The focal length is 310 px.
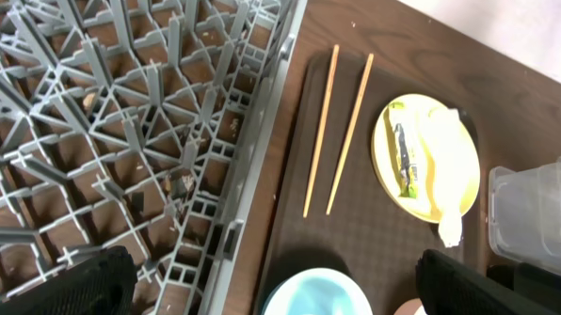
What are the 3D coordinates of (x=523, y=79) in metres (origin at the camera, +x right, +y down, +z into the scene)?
(0.471, -0.151, 0.593)

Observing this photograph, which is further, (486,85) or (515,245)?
(486,85)

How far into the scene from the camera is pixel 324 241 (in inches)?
14.33

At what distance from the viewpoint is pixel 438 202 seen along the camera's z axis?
43.1 cm

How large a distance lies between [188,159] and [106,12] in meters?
0.191

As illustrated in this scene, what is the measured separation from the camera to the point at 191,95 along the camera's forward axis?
13.34 inches

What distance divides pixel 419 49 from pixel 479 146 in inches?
7.41

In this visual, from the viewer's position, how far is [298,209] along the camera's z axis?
363mm

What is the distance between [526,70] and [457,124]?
28.9 cm

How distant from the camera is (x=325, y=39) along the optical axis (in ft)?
1.474

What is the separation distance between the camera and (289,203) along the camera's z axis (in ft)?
1.183

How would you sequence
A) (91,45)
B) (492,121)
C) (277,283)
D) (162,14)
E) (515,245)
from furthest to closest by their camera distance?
(492,121) → (515,245) → (162,14) → (277,283) → (91,45)

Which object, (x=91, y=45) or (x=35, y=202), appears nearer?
(x=91, y=45)

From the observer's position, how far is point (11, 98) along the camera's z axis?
25.5 cm

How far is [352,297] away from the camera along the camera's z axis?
1.036 ft

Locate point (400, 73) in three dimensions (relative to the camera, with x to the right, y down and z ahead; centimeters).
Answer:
(18.9, -13.2, 48.4)

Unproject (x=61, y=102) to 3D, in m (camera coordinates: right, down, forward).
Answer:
(-0.167, -0.042, 0.228)

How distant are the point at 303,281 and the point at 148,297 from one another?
15.0cm

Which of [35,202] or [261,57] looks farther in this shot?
[261,57]

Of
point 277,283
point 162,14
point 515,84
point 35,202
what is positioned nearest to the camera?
point 35,202

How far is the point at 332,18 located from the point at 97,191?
1.299ft

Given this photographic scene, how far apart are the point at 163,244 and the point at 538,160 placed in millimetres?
629

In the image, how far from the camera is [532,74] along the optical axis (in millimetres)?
605
